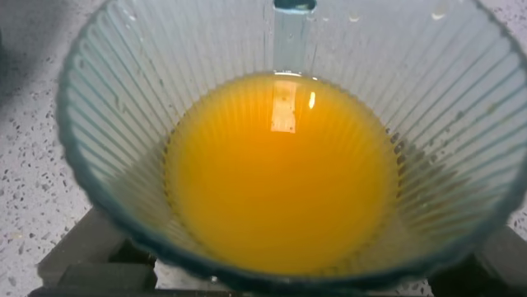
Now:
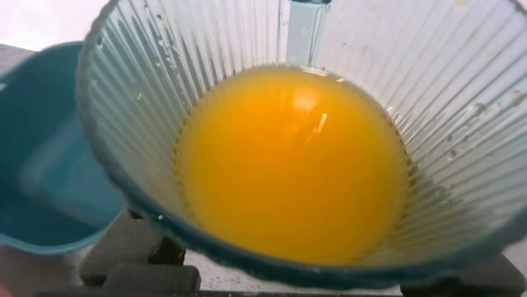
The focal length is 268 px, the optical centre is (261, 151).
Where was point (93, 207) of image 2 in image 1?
out of view
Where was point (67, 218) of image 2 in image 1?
out of view
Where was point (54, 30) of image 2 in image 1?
out of view
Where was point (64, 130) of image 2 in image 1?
out of view
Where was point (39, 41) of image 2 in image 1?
out of view
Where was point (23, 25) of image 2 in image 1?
out of view
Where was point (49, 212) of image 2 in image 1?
out of view
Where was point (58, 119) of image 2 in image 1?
out of view
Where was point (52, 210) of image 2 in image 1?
out of view
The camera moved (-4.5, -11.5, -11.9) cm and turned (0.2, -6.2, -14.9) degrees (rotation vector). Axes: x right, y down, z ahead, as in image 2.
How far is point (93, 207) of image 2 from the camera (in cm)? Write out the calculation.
In image 1: out of view, so can't triangulate
Depth by eye: about 29.8 cm
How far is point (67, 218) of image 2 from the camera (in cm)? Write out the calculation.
In image 1: out of view, so can't triangulate
Depth by eye: about 28.3 cm
